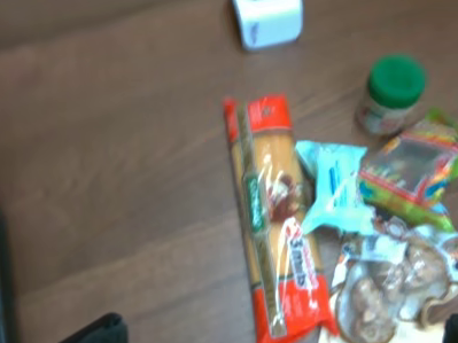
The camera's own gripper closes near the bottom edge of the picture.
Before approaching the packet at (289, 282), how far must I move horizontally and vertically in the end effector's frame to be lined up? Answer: 11 millimetres to the right; 169 millimetres down
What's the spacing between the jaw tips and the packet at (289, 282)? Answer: 290 millimetres
